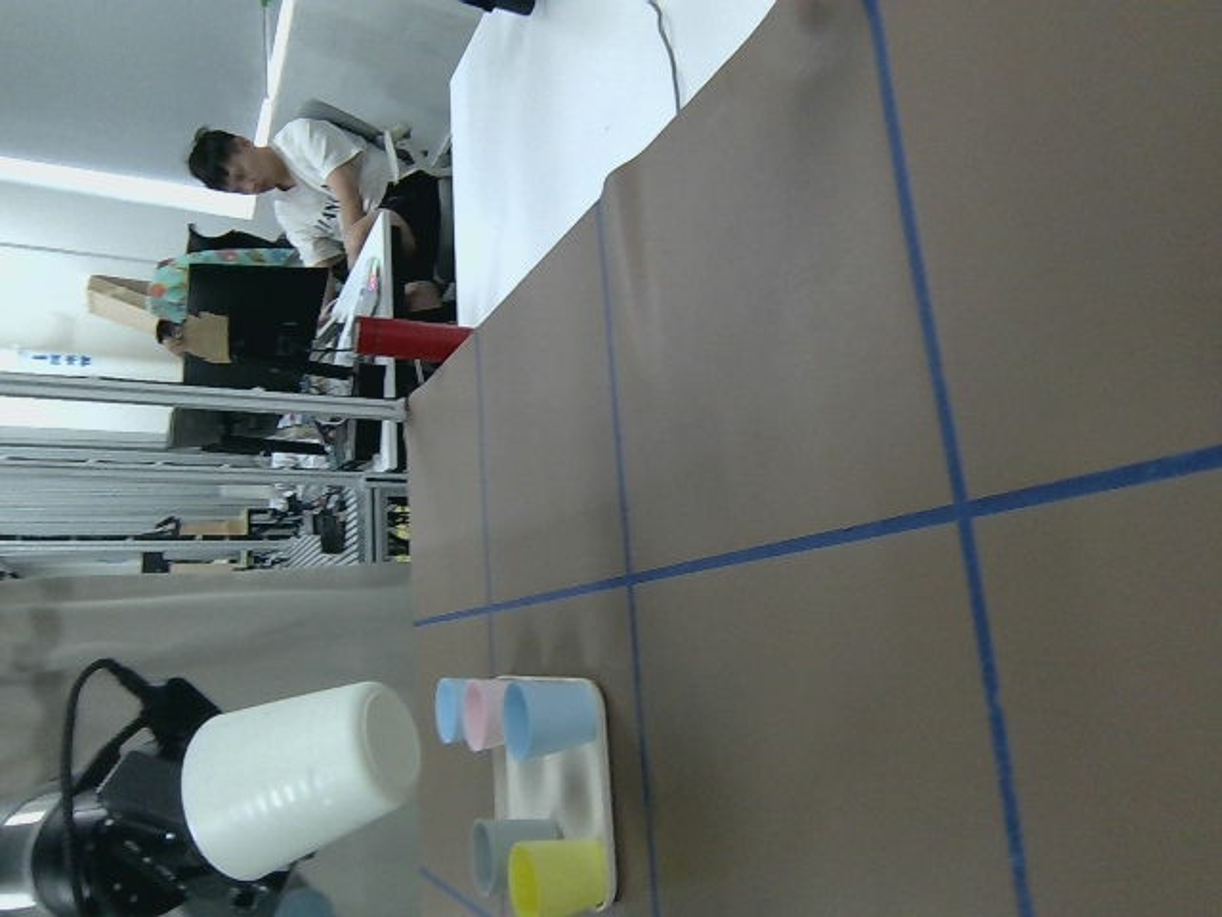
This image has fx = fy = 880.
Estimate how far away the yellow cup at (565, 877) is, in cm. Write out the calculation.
True span ≈ 9.7 cm
Opposite edges: (508, 877), (606, 877)
Apparent span = 606 - 508 = 98 px
Distance from the camera = focal length · true span / apparent span = 880 · 9.7 / 98 = 87.1 cm
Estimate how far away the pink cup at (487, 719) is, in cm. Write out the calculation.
True span ≈ 7.1 cm
Opposite edges: (487, 679), (487, 747)
Apparent span = 747 - 679 = 68 px
Distance from the camera = focal length · true span / apparent span = 880 · 7.1 / 68 = 91.9 cm
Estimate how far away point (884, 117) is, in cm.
56.0
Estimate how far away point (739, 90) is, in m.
0.703
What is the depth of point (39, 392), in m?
1.352
